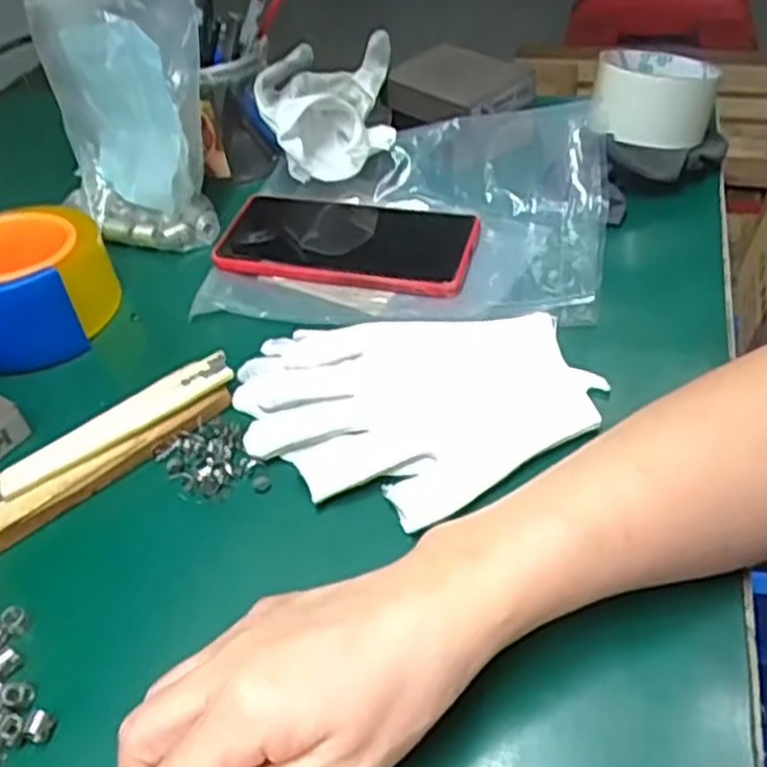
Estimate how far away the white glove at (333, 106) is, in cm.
58.2
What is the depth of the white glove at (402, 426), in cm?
39.7
